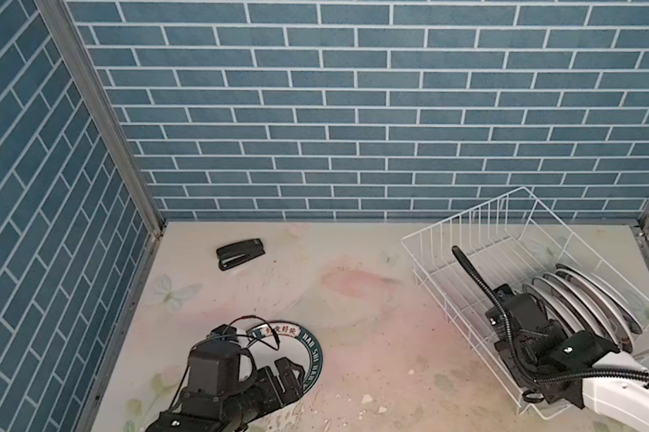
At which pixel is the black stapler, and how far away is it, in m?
(232, 255), 1.130 m
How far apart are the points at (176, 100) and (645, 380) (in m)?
0.948
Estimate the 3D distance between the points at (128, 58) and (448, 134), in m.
0.627
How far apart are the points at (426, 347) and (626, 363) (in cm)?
50.0
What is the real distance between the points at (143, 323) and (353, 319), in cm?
43.5
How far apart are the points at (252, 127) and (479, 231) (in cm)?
53.0
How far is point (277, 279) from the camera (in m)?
1.126
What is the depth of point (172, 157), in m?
1.131
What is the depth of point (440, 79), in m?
0.988
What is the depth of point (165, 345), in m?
1.037
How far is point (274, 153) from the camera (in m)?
1.119
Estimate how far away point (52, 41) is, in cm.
89.4
